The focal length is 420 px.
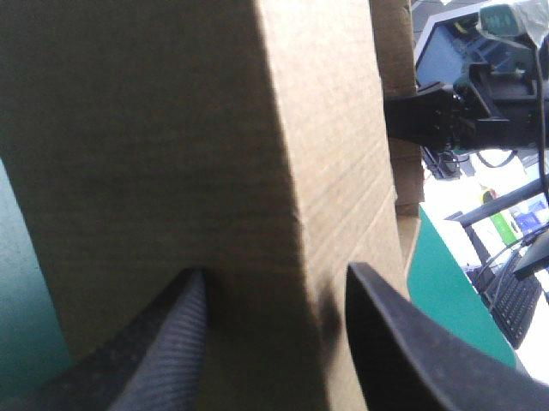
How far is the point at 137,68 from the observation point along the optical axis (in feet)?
0.36

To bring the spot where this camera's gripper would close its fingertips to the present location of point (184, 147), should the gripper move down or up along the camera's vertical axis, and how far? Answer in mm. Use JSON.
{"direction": "up", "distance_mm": 41}

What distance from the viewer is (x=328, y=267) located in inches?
4.71

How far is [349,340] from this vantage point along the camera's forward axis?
0.373 feet

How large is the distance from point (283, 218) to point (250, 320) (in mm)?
32

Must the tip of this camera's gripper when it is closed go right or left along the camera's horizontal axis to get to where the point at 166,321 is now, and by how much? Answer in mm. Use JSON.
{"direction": "left", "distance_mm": 23}

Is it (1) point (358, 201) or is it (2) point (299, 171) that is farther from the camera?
(1) point (358, 201)

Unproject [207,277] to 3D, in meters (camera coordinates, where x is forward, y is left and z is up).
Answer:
(0.116, 0.017, -0.026)

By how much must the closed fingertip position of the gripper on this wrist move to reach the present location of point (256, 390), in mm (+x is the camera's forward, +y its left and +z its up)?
(1, 6, -27)

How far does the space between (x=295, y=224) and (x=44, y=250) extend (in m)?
0.09

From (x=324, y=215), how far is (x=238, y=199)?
2.8cm

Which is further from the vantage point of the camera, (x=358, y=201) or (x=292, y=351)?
(x=358, y=201)

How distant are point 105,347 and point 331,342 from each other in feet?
0.20

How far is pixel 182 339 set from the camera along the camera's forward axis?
0.09 m

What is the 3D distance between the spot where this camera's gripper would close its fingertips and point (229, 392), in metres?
0.03

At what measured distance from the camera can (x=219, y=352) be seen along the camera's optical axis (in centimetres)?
12.2

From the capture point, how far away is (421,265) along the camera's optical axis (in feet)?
2.52

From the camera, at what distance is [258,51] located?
9.6cm

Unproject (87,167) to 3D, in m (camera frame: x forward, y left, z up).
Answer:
(0.125, 0.054, 0.005)

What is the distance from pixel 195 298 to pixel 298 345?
0.03 m

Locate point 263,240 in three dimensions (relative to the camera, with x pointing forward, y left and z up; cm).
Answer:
(10.7, 0.2, -1.4)

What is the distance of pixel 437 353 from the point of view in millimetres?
73

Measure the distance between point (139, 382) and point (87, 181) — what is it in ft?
0.25

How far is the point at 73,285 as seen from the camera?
0.14 metres
